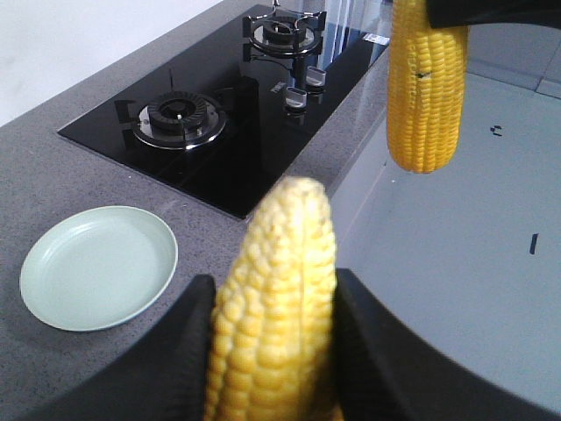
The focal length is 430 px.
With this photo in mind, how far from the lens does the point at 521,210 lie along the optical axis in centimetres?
179.6

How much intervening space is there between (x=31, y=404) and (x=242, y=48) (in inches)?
32.08

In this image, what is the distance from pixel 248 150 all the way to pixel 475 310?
1112mm

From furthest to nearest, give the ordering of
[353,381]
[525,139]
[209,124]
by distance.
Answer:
[525,139]
[209,124]
[353,381]

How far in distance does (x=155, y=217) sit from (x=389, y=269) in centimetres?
114.4

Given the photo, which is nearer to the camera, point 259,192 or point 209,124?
point 259,192

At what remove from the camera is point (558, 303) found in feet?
4.916

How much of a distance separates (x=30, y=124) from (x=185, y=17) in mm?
506

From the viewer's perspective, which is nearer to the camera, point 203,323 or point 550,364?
point 203,323

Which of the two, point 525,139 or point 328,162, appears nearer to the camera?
point 328,162

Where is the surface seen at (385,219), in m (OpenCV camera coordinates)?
(0.455, 0.112, 1.718)

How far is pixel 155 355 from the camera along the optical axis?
77 mm

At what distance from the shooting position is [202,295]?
0.100m

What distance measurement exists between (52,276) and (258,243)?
1.806ft

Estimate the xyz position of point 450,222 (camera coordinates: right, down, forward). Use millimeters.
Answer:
(717, 123, 1735)

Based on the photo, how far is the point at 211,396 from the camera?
86 mm

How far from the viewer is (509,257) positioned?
5.331ft

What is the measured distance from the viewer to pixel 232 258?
1.965ft

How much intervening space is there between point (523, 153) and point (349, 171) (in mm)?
1659

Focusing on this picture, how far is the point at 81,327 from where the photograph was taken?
19.96 inches

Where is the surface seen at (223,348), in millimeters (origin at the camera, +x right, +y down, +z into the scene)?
(-8, 29, 79)

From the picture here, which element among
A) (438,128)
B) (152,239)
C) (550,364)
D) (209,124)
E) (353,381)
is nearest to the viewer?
(353,381)

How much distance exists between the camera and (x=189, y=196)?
679mm
